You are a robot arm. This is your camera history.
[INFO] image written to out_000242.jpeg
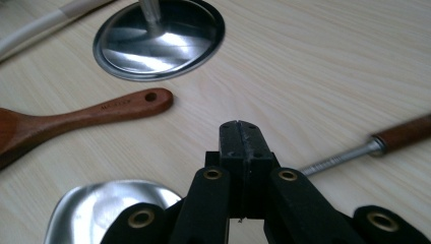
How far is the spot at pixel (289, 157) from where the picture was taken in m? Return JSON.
{"value_m": 0.163}
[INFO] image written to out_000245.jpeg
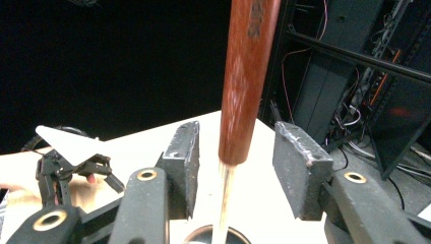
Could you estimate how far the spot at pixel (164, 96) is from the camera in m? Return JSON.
{"value_m": 1.253}
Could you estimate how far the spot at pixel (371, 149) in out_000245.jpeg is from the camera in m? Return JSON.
{"value_m": 1.697}
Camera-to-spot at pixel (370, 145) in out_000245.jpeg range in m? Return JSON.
{"value_m": 1.735}
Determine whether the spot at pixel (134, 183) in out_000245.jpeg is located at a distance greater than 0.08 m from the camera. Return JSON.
{"value": false}
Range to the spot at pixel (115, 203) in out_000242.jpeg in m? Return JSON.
{"value_m": 0.153}
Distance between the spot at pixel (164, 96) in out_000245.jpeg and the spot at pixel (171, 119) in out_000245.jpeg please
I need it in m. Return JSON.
{"value_m": 0.173}
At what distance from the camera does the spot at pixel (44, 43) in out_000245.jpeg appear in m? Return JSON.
{"value_m": 0.862}
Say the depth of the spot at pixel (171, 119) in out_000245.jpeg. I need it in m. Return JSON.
{"value_m": 1.364}
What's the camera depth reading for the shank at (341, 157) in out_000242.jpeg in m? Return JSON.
{"value_m": 0.155}
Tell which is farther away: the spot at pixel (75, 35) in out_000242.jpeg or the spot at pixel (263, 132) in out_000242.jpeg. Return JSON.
{"value": "spot at pixel (75, 35) in out_000242.jpeg"}
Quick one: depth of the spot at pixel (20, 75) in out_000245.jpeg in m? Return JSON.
{"value_m": 0.879}
